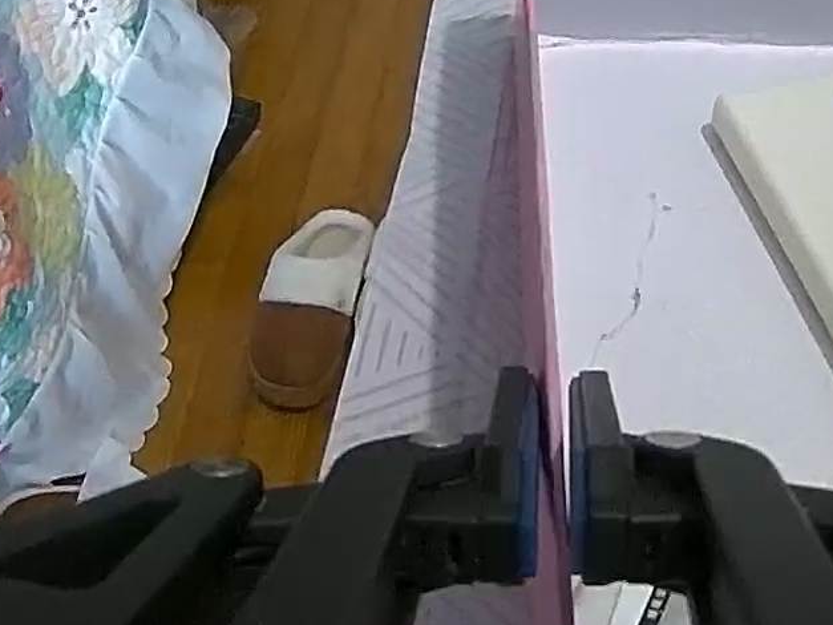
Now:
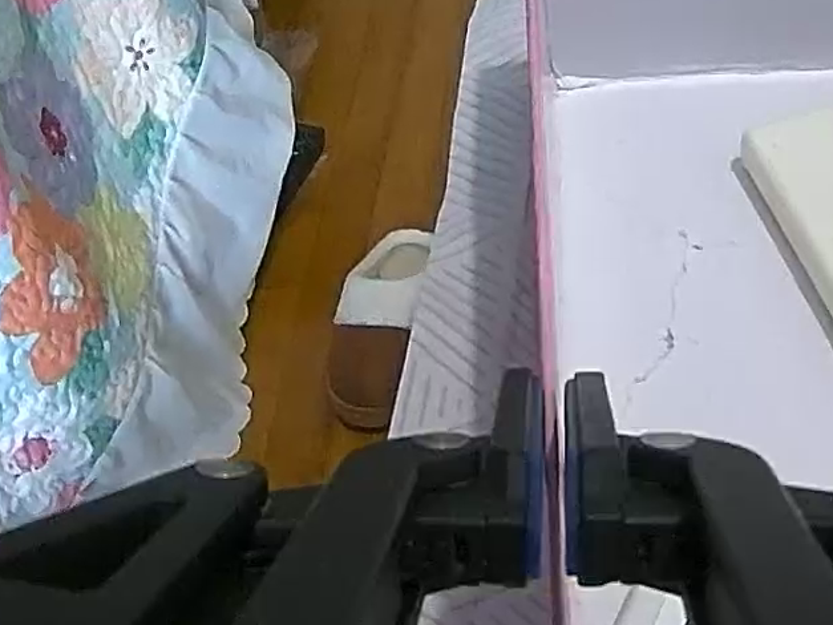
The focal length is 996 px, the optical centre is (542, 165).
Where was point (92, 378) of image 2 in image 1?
[13, 338]
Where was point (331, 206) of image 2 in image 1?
[261, 186]
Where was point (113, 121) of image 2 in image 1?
[50, 79]
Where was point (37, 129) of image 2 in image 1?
out of view
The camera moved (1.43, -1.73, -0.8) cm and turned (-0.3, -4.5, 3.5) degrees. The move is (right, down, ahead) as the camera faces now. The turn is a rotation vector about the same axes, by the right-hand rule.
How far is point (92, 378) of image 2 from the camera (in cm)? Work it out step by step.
Same point in image 1: (13, 338)
Lens distortion: too large to triangulate
Depth ≈ 83.8 cm
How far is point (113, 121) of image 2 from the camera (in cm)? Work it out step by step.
Same point in image 1: (50, 79)
Lens distortion: too large to triangulate
Depth ≈ 95.7 cm
